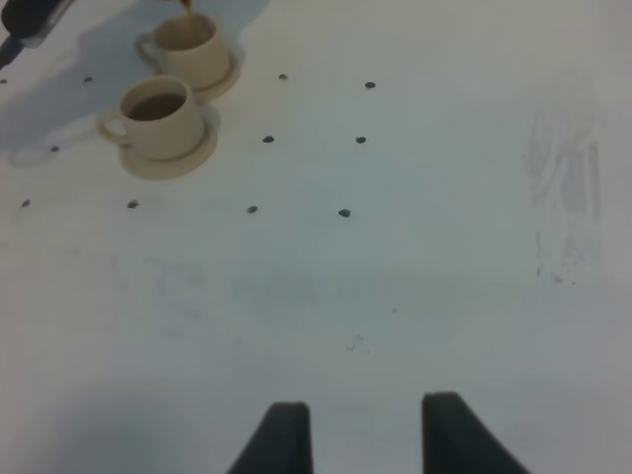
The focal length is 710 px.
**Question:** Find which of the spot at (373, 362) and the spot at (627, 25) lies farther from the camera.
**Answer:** the spot at (627, 25)

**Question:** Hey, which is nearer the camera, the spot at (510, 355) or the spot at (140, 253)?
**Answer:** the spot at (510, 355)

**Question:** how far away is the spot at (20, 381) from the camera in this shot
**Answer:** 43 cm

